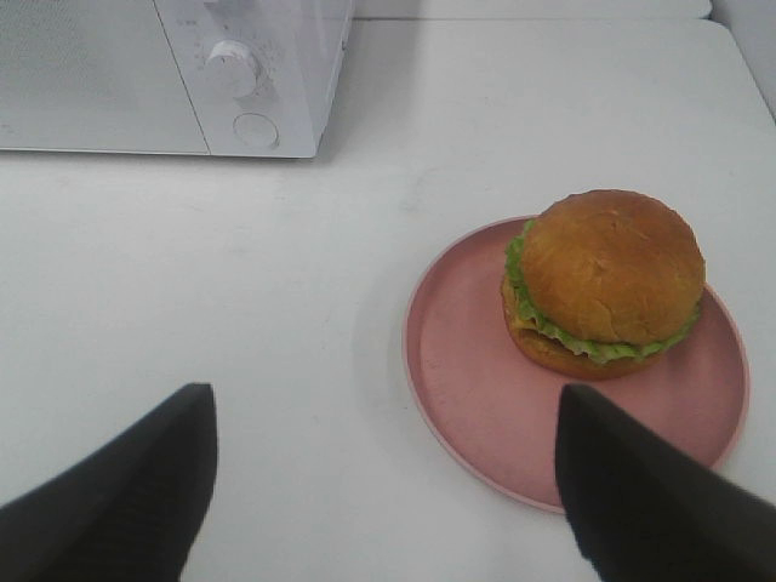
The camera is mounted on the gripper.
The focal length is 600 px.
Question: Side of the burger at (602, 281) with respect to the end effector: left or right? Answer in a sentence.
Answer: Relative to my fingers, the burger at (602, 281) is on my right.

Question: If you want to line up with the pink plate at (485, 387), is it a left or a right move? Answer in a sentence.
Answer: In this image, the pink plate at (485, 387) sits on the gripper's right.

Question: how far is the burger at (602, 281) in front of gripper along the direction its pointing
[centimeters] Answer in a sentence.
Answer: Projected onto the approach axis, the distance from the fingertips to the burger at (602, 281) comes to 20.1 centimeters.

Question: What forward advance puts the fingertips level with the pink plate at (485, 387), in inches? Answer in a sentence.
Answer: Projected onto the approach axis, the distance from the fingertips to the pink plate at (485, 387) comes to 9.3 inches.

